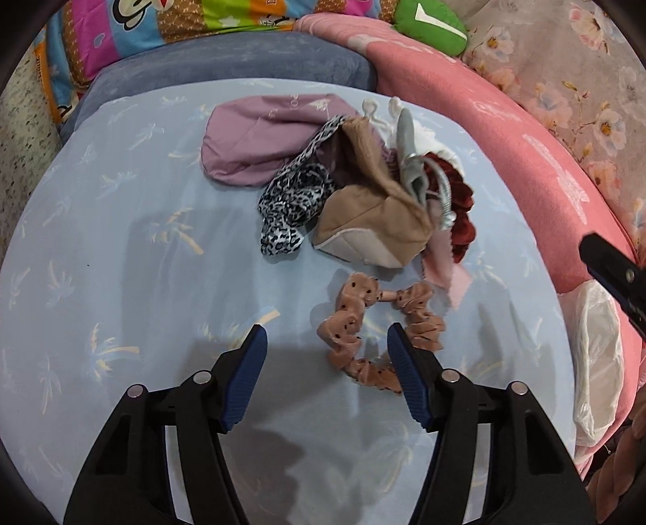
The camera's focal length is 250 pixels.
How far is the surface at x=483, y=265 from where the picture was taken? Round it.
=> Approximately 19 cm.
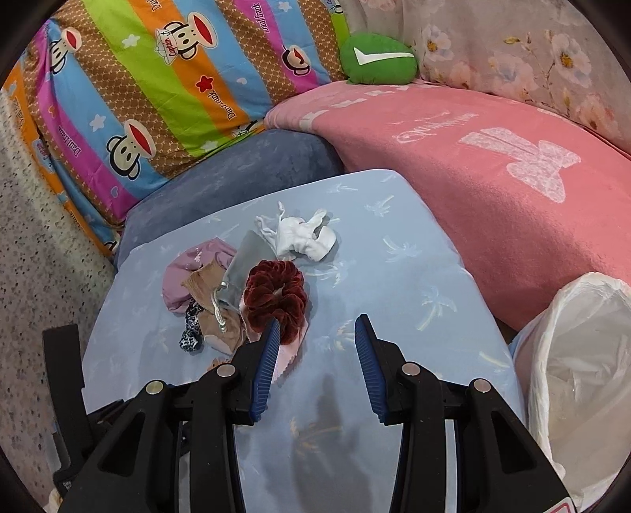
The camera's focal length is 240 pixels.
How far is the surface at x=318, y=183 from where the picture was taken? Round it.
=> Approximately 43 cm.
